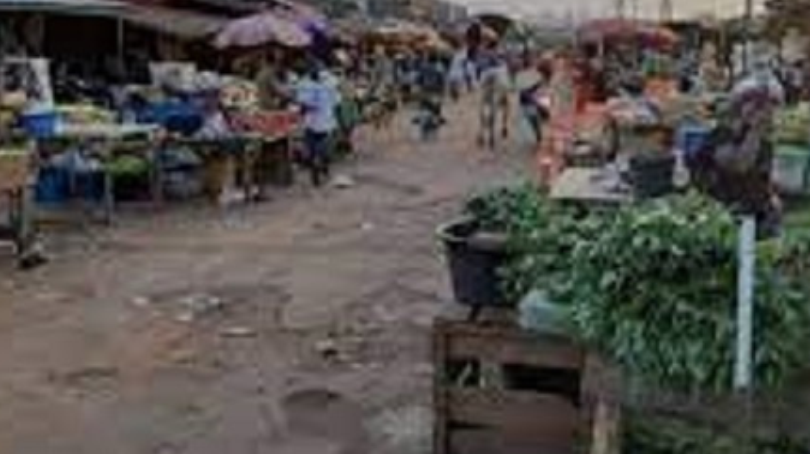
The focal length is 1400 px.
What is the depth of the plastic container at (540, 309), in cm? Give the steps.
Edge pixels: (517, 312), (568, 312)
True span ≈ 21.2 cm
Apparent span = 568 - 517 = 51 px
Distance = focal length * true span / apparent span = 1400 * 21.2 / 51 = 582.0 cm
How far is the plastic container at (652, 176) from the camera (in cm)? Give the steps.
Edge pixels: (629, 176), (673, 176)
True span ≈ 28.7 cm
Apparent span = 673 - 629 = 44 px
Distance = focal length * true span / apparent span = 1400 * 28.7 / 44 = 913.2 cm
